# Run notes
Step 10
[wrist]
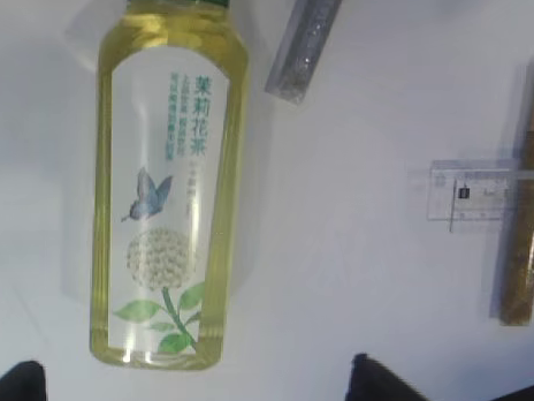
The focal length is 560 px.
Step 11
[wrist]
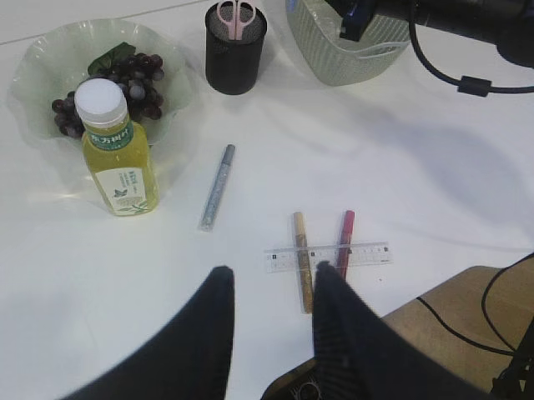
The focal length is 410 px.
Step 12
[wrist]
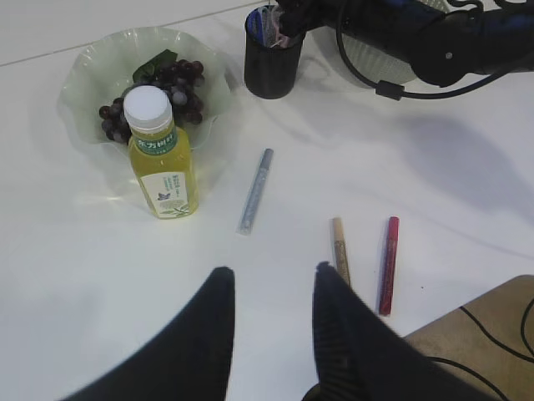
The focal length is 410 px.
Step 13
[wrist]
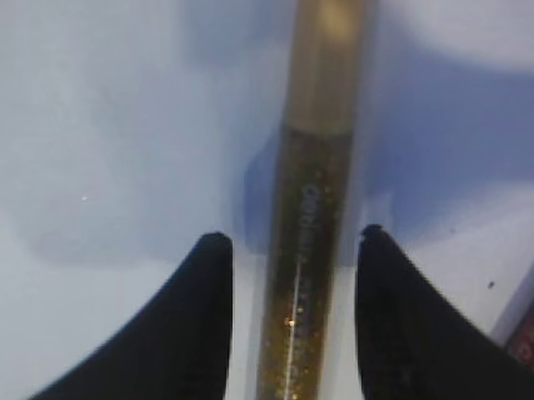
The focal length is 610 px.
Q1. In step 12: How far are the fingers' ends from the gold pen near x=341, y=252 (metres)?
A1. 0.41

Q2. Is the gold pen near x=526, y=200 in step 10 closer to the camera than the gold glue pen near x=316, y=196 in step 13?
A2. nope

